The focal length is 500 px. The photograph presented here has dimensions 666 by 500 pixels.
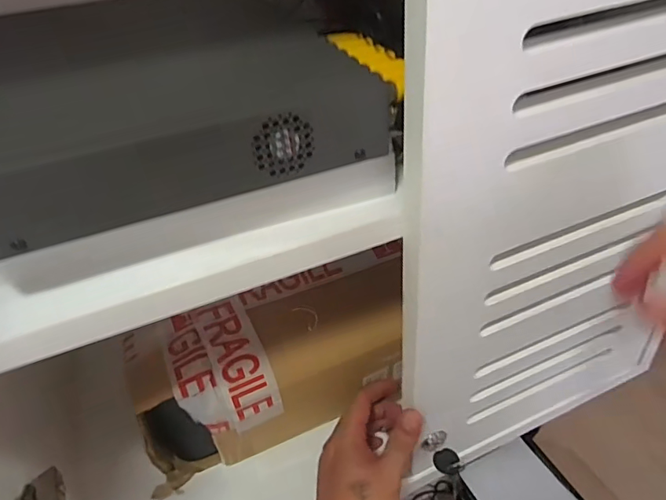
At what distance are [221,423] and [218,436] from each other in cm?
1.9

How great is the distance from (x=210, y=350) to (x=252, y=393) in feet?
0.183

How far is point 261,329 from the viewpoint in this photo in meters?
0.471

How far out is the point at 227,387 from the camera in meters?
0.454

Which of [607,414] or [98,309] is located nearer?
[98,309]

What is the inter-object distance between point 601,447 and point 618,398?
0.148m

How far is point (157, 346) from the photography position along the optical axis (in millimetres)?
468

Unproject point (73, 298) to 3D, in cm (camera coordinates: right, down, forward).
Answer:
(-14.7, 2.8, 28.7)

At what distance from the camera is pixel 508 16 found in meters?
0.243

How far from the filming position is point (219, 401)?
455 millimetres

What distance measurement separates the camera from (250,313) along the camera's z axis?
1.558ft

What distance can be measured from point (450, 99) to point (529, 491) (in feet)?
4.364

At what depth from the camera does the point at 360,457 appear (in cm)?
42.0

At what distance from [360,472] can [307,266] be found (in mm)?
187

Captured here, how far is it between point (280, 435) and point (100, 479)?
0.636 feet

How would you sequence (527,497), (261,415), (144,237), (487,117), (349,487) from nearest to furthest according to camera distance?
(487,117)
(144,237)
(349,487)
(261,415)
(527,497)

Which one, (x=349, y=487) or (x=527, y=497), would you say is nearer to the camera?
(x=349, y=487)

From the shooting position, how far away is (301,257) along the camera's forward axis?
342 mm

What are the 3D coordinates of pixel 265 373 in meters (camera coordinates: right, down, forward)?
(-0.062, 0.114, 0.463)

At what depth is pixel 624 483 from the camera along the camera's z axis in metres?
1.357

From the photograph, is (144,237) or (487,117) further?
(144,237)

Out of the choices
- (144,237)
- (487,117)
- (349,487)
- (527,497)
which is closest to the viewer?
(487,117)

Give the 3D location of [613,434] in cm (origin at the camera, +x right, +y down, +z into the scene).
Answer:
(78.3, 51.5, 138.5)
